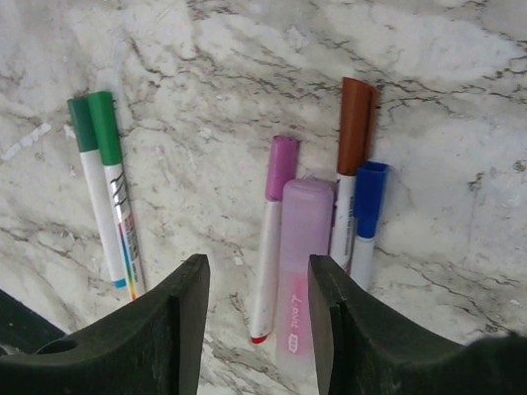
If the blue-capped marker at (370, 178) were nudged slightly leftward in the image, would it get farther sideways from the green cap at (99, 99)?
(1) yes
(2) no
(2) no
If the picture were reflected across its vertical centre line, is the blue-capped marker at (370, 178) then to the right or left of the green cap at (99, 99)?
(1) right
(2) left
(2) left
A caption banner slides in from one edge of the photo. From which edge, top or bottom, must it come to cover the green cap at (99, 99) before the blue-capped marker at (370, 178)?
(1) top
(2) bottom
(1) top
